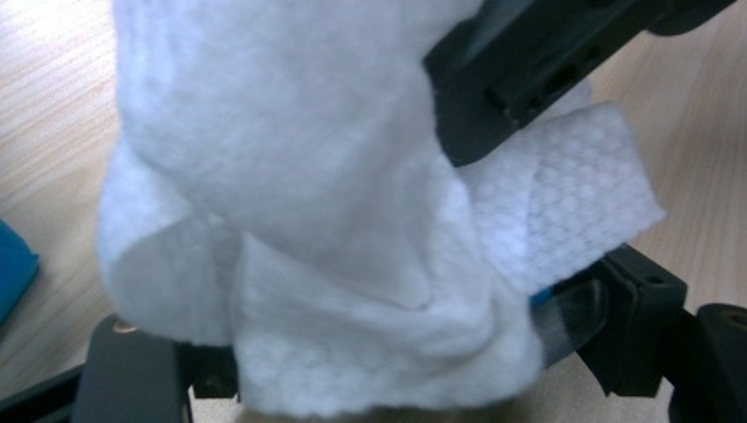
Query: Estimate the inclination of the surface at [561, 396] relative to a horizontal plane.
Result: 0 degrees
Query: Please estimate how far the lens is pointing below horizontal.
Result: 60 degrees
